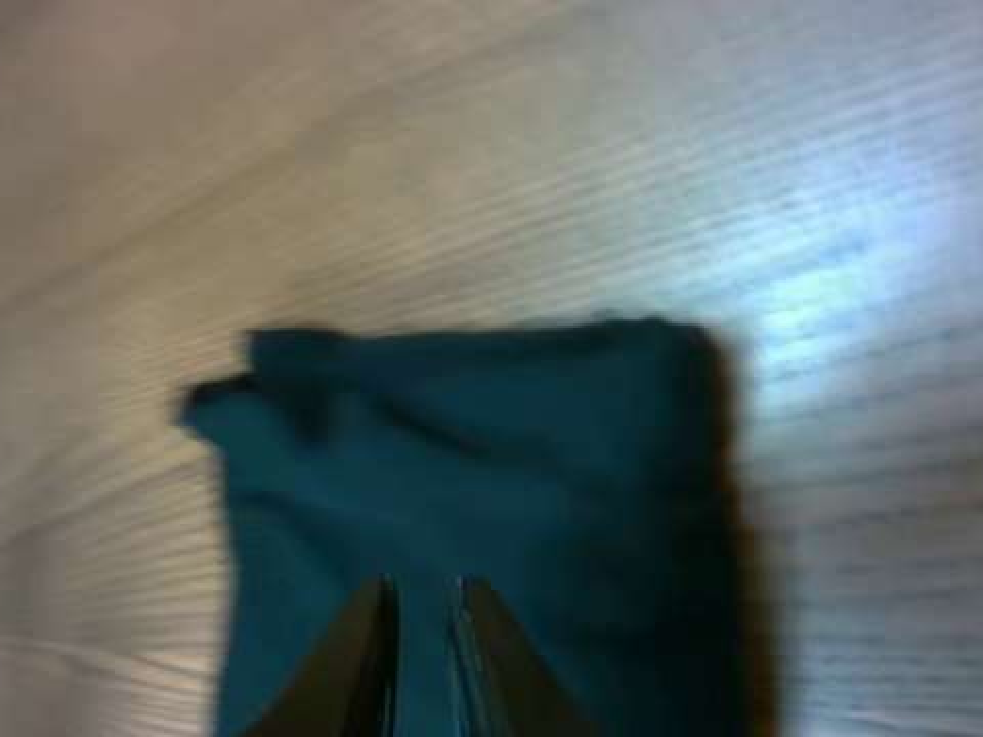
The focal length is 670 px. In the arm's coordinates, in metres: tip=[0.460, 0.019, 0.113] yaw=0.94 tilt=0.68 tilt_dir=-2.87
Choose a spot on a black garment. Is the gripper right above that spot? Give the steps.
Black garment: pixel (447, 457)
Spot straight below the gripper: (626, 482)
Offset right in the image ≈ -0.056 m
Offset up in the image ≈ 0.002 m
Image right, in the arm's axes = (cos(yaw), sin(yaw)) = (cos(0.94), sin(0.94)) = (0.590, 0.808)
Image up, in the arm's axes = (-sin(yaw), cos(yaw)) = (-0.808, 0.590)
Move = offset right × image right + offset up × image up = -0.056 × (0.590, 0.808) + 0.002 × (-0.808, 0.590) = (-0.035, -0.044) m
Target = tip + move = (0.460, 0.019) + (-0.035, -0.044) = (0.425, -0.025) m
Length of the move = √((-0.035)² + (-0.044)²) = 0.056 m
Lined up (within 0.02 m)? 0.056 ≥ 0.02, so no
